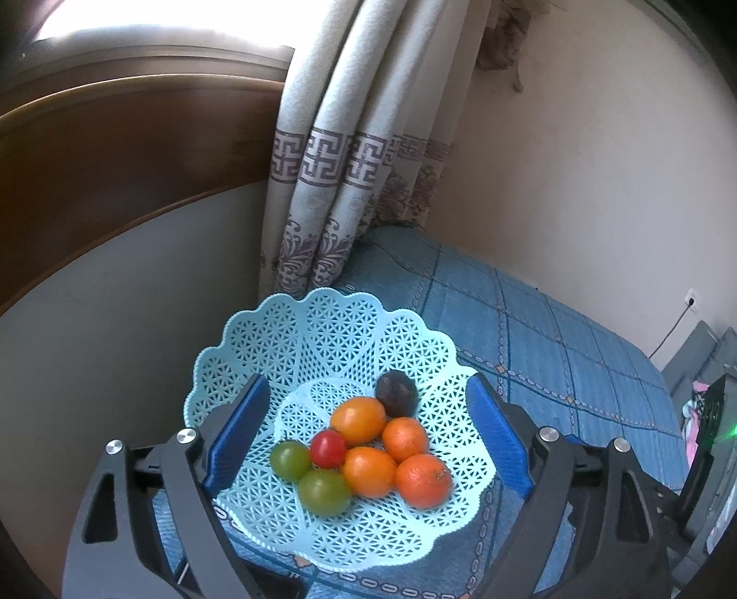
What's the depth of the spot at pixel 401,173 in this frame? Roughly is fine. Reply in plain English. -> Relative to the camera, the spot at pixel 401,173 sits at a depth of 53 centimetres.
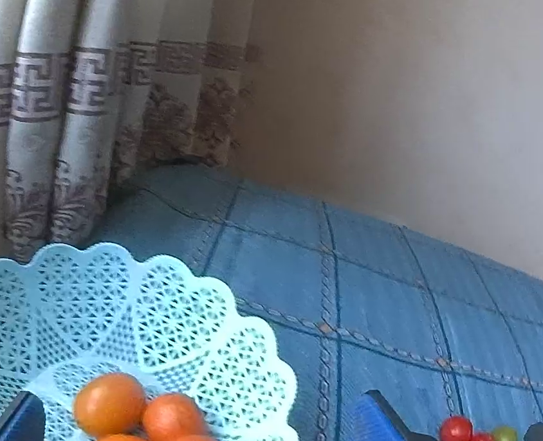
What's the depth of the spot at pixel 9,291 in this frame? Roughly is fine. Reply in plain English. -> Relative to the camera, the spot at pixel 9,291 sits at a depth of 21 centimetres.
